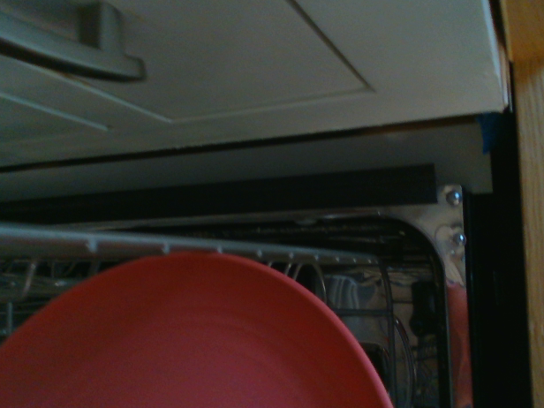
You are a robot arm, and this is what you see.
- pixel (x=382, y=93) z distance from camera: 26.3 cm
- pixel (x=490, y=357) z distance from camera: 33.2 cm
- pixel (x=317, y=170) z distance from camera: 37.4 cm
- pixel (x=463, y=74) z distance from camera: 24.0 cm
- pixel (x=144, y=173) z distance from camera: 42.7 cm
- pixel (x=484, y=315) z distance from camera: 33.1 cm
